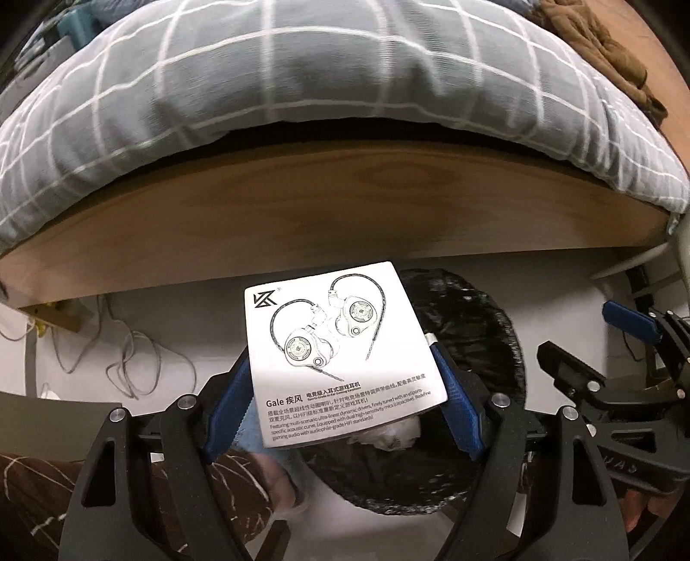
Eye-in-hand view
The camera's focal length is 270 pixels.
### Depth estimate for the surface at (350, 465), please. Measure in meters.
0.269 m.

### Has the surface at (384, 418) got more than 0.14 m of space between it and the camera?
No.

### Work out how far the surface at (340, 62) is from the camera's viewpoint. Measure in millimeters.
79 mm.

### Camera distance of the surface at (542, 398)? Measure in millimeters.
494 mm.

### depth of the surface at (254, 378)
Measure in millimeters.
90 mm.

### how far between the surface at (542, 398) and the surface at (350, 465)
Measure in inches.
22.0 in.

